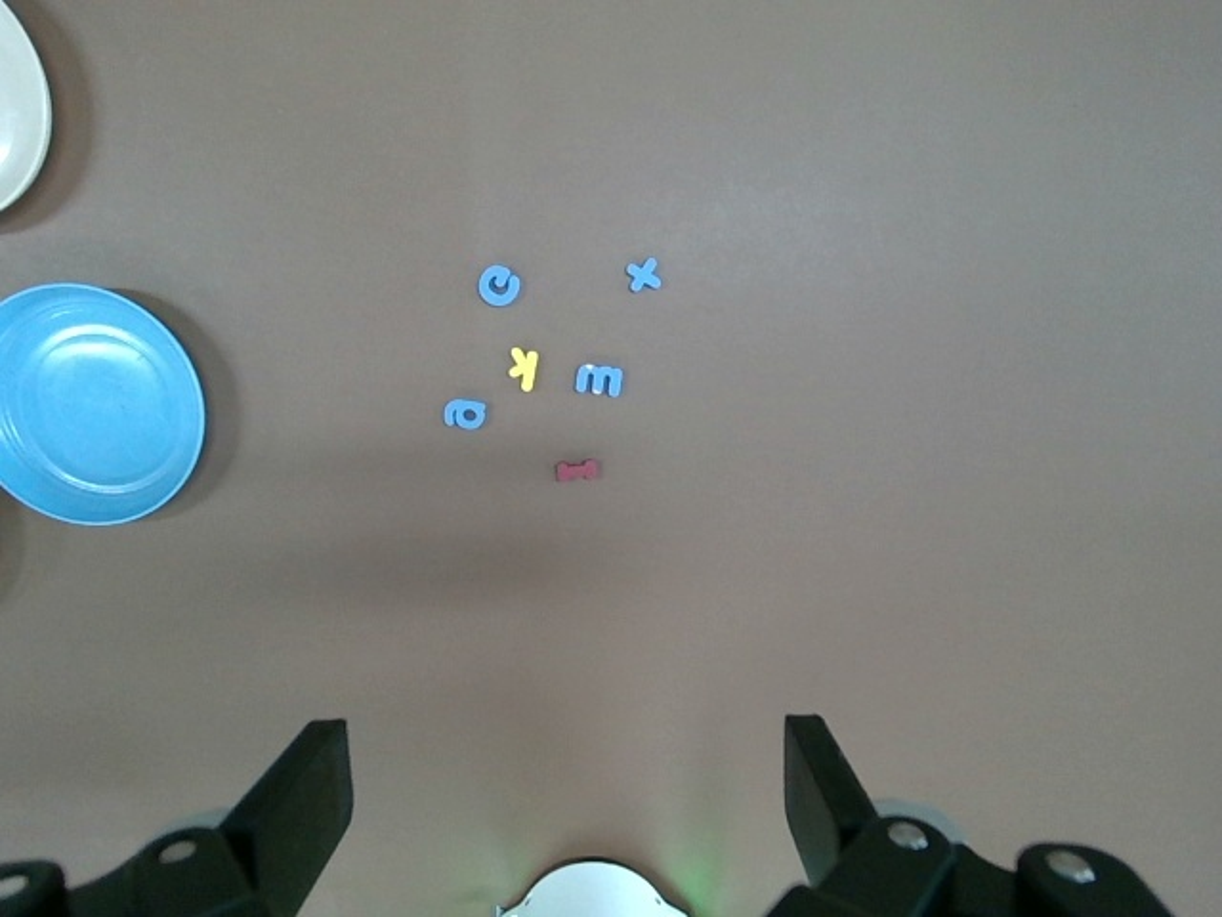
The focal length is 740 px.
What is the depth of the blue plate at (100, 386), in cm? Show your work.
True size ≈ 19.4 cm
Opposite edges: (102, 289), (102, 524)
Apparent size = 524 - 289 = 235 px
Depth = focal length × true size / apparent size = 740 × 19.4 / 235 = 61.1 cm
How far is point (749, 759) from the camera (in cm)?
68.9
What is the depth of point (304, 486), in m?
0.64
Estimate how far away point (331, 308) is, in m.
0.61
